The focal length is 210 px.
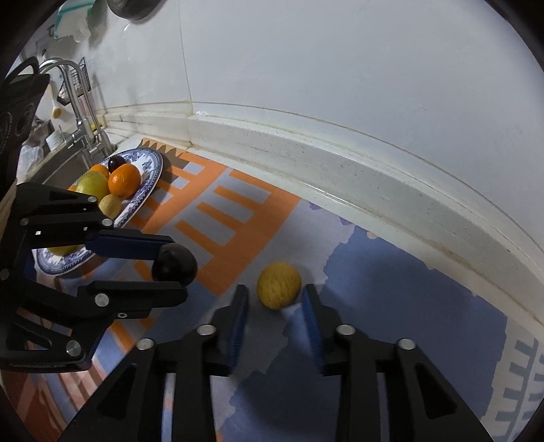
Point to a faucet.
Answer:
[77,102]

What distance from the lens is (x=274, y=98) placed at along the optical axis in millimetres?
168

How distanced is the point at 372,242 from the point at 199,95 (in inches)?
10.15

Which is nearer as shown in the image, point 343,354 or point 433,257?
point 343,354

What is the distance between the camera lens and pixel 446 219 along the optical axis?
0.129 meters

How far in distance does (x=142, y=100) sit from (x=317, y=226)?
0.401 metres

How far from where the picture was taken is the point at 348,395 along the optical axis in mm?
44

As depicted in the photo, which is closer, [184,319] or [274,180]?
[184,319]

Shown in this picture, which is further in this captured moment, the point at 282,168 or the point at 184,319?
the point at 282,168

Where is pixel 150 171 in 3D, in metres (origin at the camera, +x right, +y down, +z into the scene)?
(-0.147, -0.073, 0.207)

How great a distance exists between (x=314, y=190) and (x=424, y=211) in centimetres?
10.2

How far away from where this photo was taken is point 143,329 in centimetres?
11.1

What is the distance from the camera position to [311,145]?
0.168 metres

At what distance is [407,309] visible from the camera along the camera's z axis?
4.57 inches

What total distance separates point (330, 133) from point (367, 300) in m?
0.136

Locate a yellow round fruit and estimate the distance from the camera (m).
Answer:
(279, 285), 0.113 m

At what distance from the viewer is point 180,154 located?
0.764ft

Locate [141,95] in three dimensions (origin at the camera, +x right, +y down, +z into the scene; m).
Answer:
(-0.251, -0.261, 0.270)

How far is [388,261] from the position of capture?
0.457ft

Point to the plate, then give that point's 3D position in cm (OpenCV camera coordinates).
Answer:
[151,185], at (-12.6, -4.9, 18.4)
